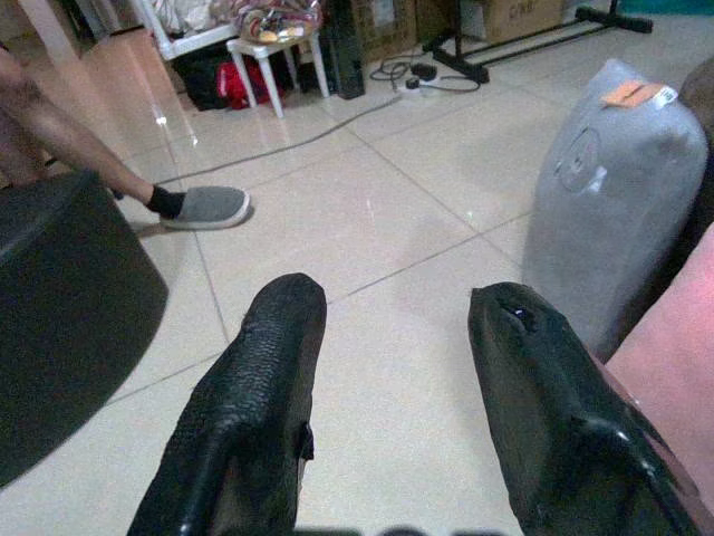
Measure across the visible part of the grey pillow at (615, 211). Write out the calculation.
True span ≈ 19.0 cm
Endpoints: (541, 171), (673, 243)
Apparent span = √((673 − 541)² + (243 − 171)²) = 150 px
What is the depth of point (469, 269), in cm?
93.1
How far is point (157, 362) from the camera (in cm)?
89.6
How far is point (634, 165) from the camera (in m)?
0.470
